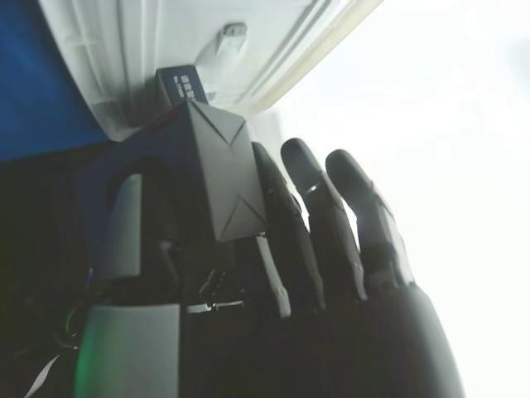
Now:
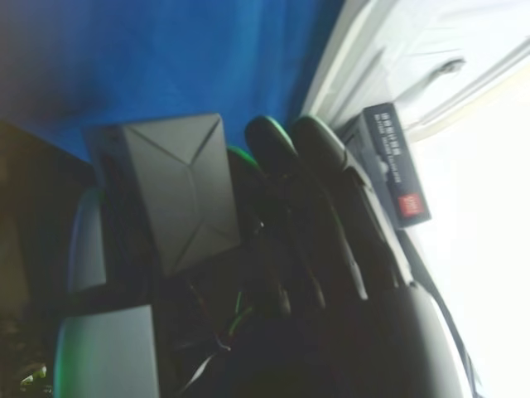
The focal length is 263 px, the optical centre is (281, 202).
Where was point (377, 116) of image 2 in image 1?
[175, 78]
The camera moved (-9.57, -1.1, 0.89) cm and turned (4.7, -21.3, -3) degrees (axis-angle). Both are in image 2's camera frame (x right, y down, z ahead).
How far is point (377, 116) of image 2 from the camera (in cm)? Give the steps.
Match in image 1: (175, 78)
Lens distortion: small
With the camera's turn undone = (175, 78) rotated by (-4.7, 21.3, 3) degrees = (285, 108)
Shift in x = 285 − 377 = -92 px
Pixels from centre = 285 − 281 = 4 px
Depth = (focal length × move right − pixels from centre × move ahead) / shift = (263 × (-9.57) − 4 × 0.89) / (-92) = (-2516.91 − 3.56) / (-92) = -2520.47 / (-92) = 27.4 cm
